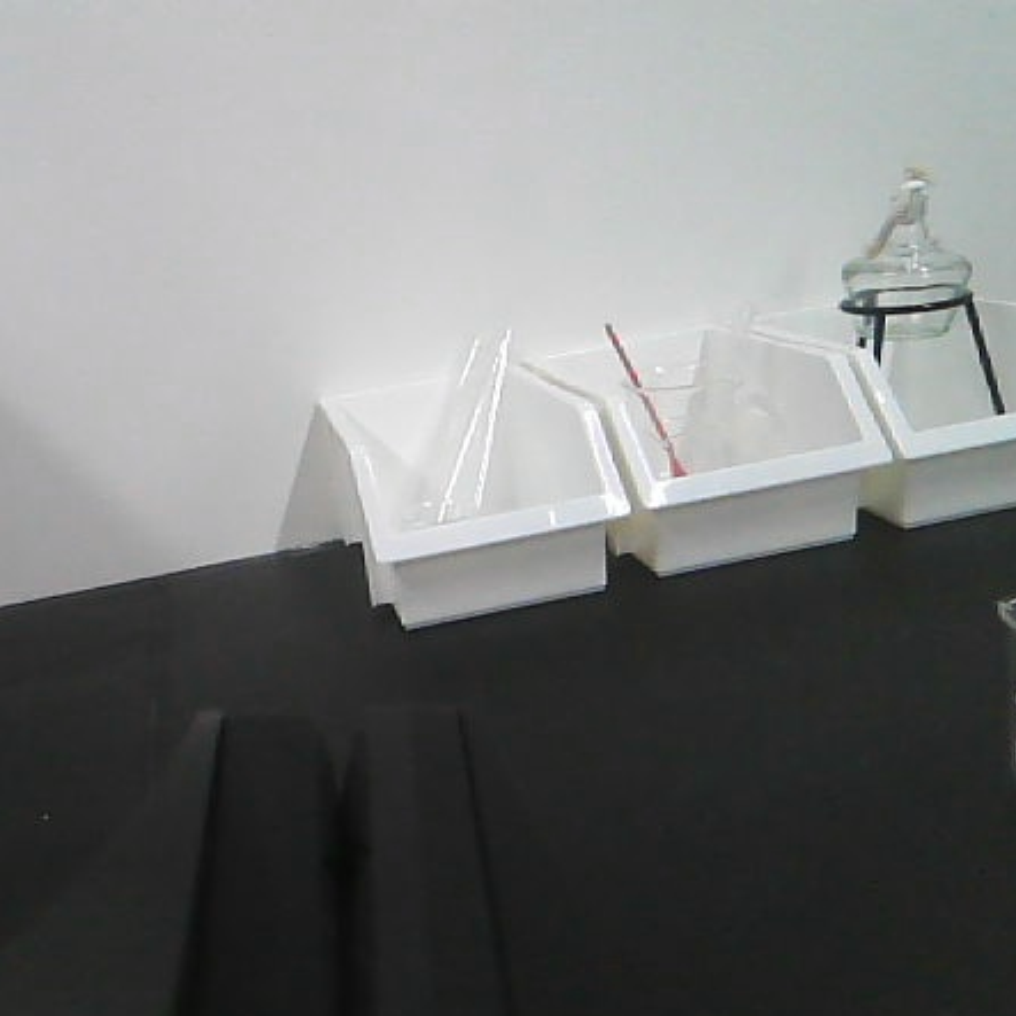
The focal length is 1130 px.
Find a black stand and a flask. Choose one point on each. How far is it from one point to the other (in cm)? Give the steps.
Black stand: at (865, 303), depth ≈ 74.7 cm
Flask: at (902, 269), depth ≈ 73.4 cm
Offset in the image plane ≈ 2.6 cm
Depth offset = 74.7 − 73.4 = 1.3 cm
Total distance = √(offset in the image plane² + depth offset²) = √(2.6² + 1.3²) = 2.9 cm
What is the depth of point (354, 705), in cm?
60.3
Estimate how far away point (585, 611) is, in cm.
66.8
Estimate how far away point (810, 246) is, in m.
0.87
